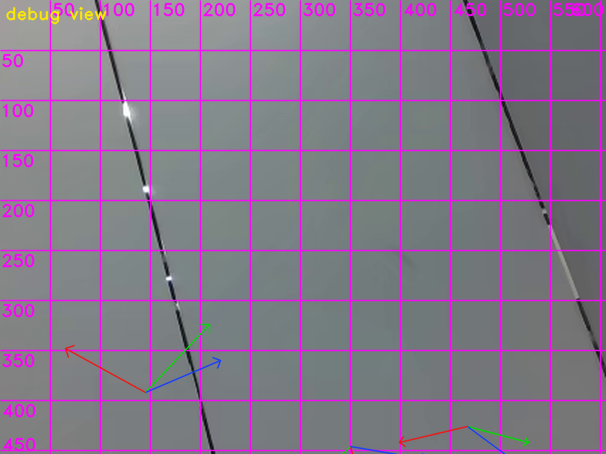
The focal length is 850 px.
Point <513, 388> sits 84.6 cm from the camera.
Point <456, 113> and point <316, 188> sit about 17.7 cm from each other.
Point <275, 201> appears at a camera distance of 85.5 cm.
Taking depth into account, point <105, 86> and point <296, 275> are 26.8 cm apart.
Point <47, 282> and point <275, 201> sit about 23.0 cm from each other.
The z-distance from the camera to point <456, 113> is 91.3 cm.
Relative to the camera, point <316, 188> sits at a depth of 86.6 cm.
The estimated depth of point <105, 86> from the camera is 85.4 cm.
